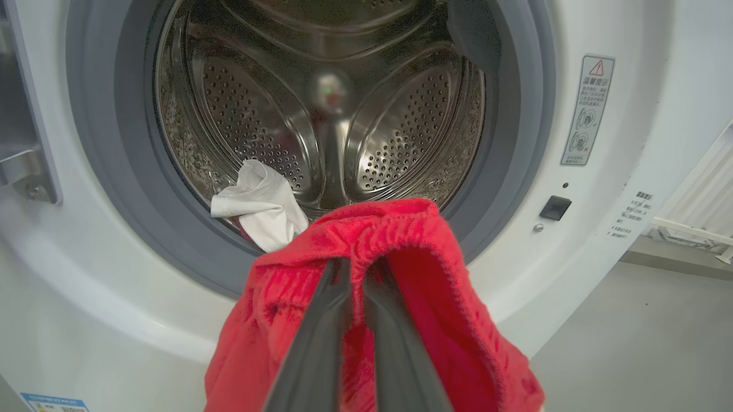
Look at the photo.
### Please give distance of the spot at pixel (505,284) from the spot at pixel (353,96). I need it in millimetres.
About 399 mm

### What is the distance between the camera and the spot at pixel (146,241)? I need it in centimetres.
About 21.8 cm

